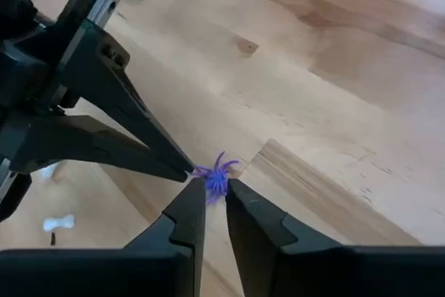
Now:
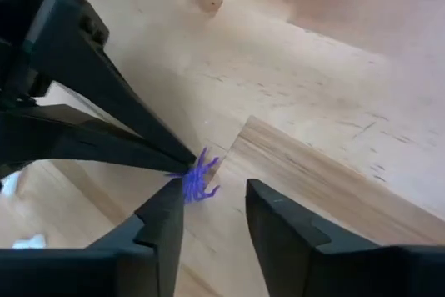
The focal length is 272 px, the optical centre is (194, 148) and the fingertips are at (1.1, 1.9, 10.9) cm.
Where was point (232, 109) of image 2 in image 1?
[255, 131]
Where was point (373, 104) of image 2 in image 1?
[367, 141]
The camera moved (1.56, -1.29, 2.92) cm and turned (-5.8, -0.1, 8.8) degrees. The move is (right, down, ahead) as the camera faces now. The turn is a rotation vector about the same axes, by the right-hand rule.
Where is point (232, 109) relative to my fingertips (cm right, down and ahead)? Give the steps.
Match in image 1: (255, 131)
Lens distortion: small
With the camera's turn undone = (255, 131) rotated by (5.8, 0.1, -8.8) degrees = (251, 94)
Shift in x = 251 − 232 = 19 px
Pixels from centre = 251 − 194 = 57 px
Depth = (focal length × move right − pixels from centre × move ahead) ÷ shift = (272 × 1.56 − 57 × 2.92) ÷ 19 = (424.32 − 166.44) ÷ 19 = 257.88 ÷ 19 = 13.6 cm
Right of the camera = (x − centre x) × depth ÷ focal length = (232 − 194) × 13.6 ÷ 272 = 1.9 cm
Down from the camera = (y − centre y) × depth ÷ focal length = (109 − 148) × 13.6 ÷ 272 = -1.9 cm
From the fingertips = (right, down, depth) − fingertips = (1.9, -1.9, 13.6) − (1.1, 1.9, 10.9) = (0.8, -3.8, 2.7) cm
Would the fingertips close on that exact spot? no
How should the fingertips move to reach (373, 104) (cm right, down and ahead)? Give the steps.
Match in image 1: (367, 141)
Lens distortion: small
With the camera's turn undone = (367, 141) rotated by (5.8, 0.1, -8.8) degrees = (365, 86)
Shift in y = 86 − 104 = -18 px
Pixels from centre = 86 − 148 = -62 px
Depth = (focal length × move down − pixels from centre × move ahead) ÷ shift = (272 × (-1.29) − (-62) × 2.92) ÷ (-18) = (-350.88 − (-181.04)) ÷ (-18) = -169.84 ÷ (-18) = 9.4 cm
Right of the camera = (x − centre x) × depth ÷ focal length = (373 − 194) × 9.4 ÷ 272 = 6.2 cm
Down from the camera = (y − centre y) × depth ÷ focal length = (104 − 148) × 9.4 ÷ 272 = -1.5 cm
From the fingertips = (right, down, depth) − fingertips = (6.2, -1.5, 9.4) − (1.1, 1.9, 10.9) = (5.1, -3.4, -1.5) cm
Would the fingertips close on that exact spot? no
